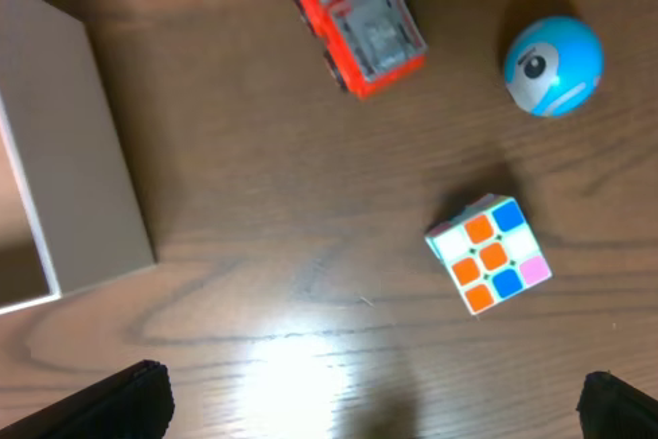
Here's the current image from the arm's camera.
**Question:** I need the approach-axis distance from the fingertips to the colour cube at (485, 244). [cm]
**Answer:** 17.1

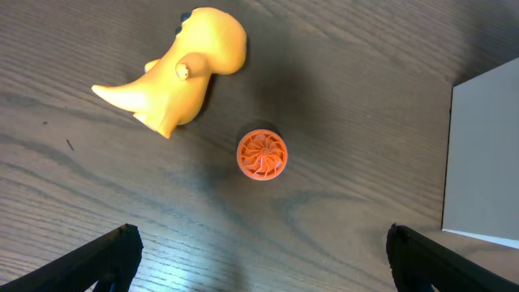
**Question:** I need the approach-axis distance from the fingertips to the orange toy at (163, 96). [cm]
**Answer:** 14.9

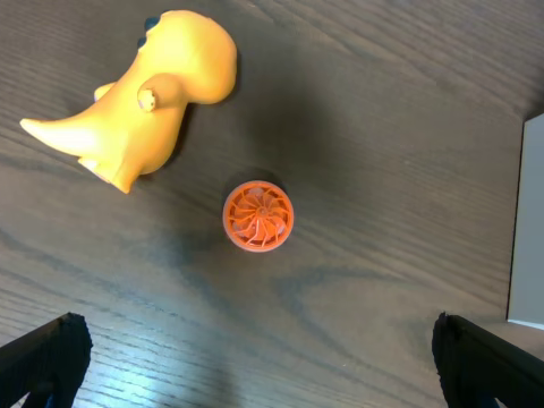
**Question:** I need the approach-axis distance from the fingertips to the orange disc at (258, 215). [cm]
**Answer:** 16.0

